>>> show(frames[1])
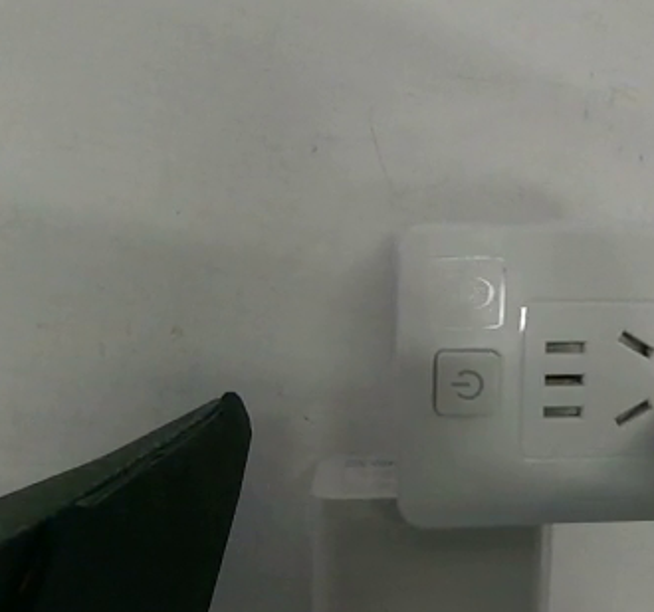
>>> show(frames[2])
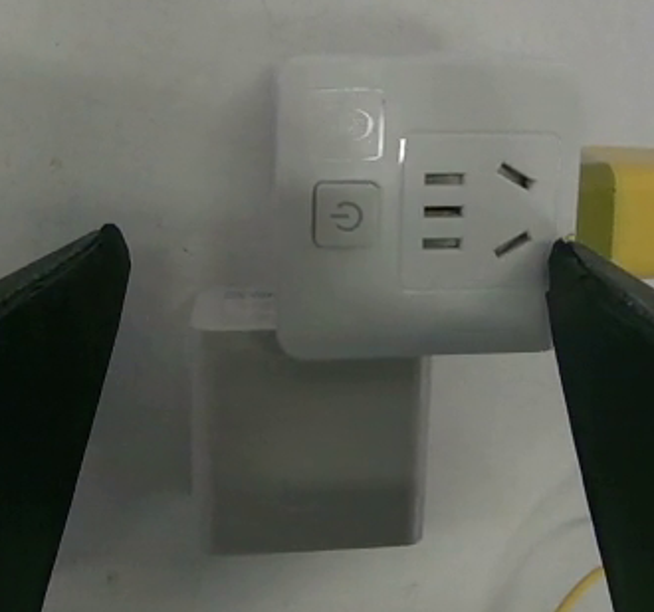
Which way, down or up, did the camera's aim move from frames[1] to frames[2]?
down
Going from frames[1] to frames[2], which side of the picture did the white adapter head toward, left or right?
left
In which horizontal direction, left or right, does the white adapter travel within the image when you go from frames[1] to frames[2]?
left
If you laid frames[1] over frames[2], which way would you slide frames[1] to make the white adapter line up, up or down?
up
